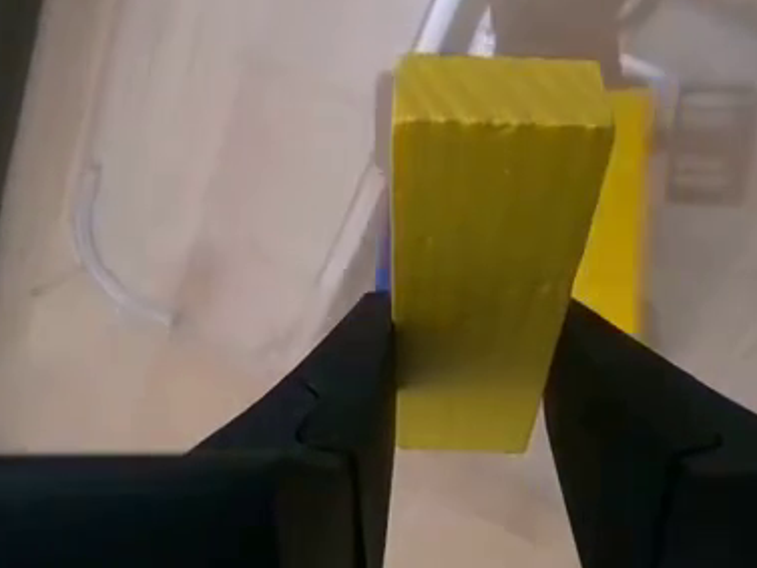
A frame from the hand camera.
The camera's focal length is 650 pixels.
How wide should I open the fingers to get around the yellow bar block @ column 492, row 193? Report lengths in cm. ~2.2cm
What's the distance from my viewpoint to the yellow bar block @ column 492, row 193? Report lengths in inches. ~2.8in
